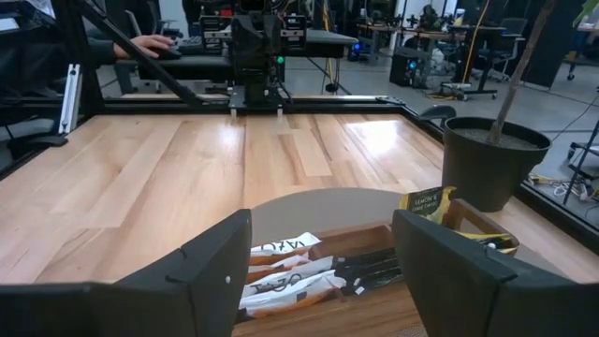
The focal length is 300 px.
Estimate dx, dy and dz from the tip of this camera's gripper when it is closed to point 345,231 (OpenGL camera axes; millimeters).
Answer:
(34, -38, -169)

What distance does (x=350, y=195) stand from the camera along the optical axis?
0.423 meters

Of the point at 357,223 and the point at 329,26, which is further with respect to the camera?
the point at 329,26

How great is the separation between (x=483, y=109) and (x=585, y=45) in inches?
81.25

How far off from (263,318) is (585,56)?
6133 millimetres

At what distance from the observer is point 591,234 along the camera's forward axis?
1.134 ft

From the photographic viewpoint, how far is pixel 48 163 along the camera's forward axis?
1.538ft

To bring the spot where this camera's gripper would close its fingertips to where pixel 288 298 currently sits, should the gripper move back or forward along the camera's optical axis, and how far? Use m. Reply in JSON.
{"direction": "forward", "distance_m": 0.073}

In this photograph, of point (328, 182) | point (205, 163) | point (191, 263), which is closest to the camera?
point (191, 263)

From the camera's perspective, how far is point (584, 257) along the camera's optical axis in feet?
1.093

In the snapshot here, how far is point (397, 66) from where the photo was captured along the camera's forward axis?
4.452m

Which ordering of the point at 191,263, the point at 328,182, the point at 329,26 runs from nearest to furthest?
the point at 191,263 → the point at 328,182 → the point at 329,26

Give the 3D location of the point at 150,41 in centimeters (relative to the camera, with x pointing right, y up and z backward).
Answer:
(-45.1, 39.6, -93.0)

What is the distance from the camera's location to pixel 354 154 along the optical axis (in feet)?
1.788

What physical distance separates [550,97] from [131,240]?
18.423 ft

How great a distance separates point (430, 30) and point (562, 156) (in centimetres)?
241.3

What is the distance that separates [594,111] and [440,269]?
16.626 feet

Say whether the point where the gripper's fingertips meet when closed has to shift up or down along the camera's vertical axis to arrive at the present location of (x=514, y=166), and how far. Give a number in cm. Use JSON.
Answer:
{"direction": "up", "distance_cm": 2.3}

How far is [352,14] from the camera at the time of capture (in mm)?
4879

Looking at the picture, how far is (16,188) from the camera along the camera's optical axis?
15.84 inches

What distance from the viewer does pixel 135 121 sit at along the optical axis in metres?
0.650

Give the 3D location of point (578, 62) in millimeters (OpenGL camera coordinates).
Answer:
(4139, 1582, -4420)

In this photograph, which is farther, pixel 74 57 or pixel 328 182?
pixel 74 57

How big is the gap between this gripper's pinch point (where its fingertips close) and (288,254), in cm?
10.6

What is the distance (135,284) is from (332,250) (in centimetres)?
23.1

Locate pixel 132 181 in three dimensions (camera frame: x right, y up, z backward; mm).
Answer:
(-234, -16, -432)

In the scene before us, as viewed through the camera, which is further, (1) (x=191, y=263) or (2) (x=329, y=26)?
(2) (x=329, y=26)
